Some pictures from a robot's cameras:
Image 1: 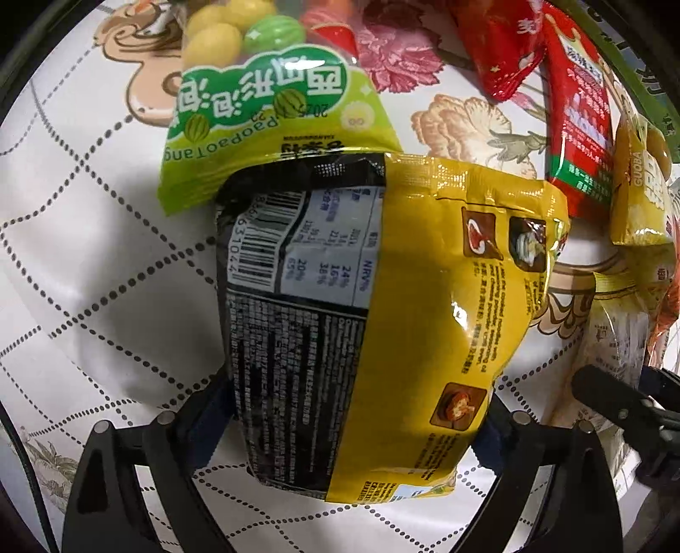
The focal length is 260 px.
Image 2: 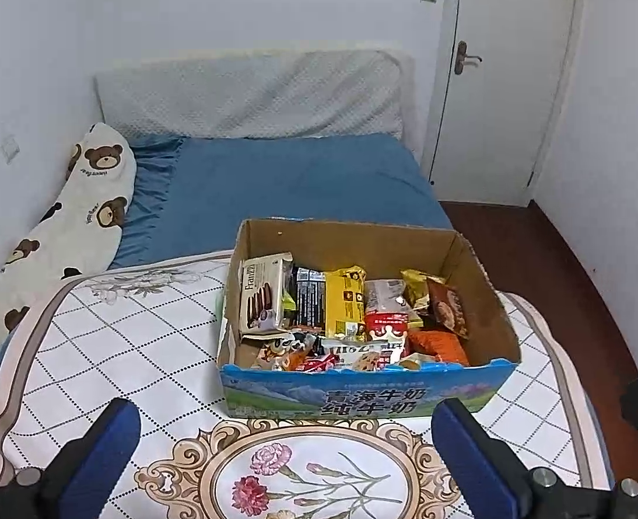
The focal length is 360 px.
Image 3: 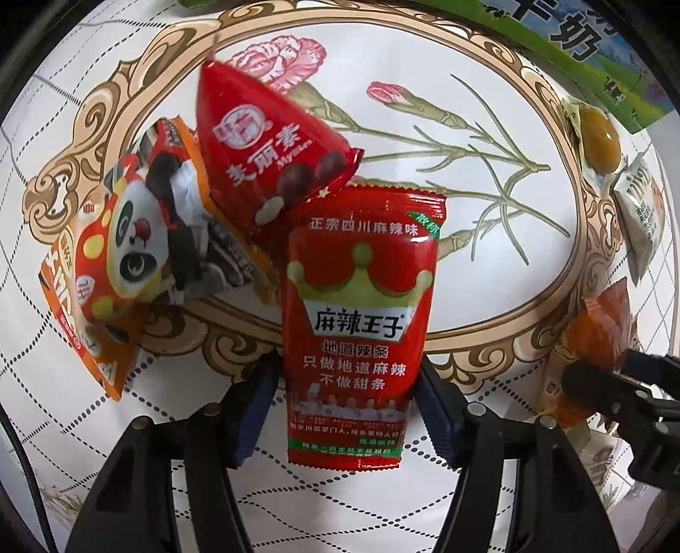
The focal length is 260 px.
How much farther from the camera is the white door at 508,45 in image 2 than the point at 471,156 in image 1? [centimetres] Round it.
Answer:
135 centimetres.
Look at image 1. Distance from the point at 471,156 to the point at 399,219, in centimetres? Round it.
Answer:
5 centimetres.
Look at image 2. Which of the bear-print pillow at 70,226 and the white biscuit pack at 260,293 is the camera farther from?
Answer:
The bear-print pillow.
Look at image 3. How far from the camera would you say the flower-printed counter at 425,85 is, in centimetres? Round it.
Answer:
10 centimetres.
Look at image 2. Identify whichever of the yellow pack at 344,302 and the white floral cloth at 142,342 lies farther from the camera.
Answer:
The yellow pack.
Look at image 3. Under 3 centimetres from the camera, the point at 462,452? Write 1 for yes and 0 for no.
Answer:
0
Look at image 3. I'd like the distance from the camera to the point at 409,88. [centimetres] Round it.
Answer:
10 centimetres.
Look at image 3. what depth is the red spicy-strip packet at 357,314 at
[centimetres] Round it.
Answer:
8 centimetres.
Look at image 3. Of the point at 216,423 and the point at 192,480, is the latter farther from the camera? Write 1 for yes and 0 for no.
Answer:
0
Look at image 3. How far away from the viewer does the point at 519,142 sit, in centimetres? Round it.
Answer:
11 centimetres.
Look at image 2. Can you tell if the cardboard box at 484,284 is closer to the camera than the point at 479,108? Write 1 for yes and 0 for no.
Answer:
1
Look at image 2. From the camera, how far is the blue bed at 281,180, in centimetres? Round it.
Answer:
136 centimetres.
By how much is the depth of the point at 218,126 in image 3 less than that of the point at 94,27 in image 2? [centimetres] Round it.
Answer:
109 centimetres.
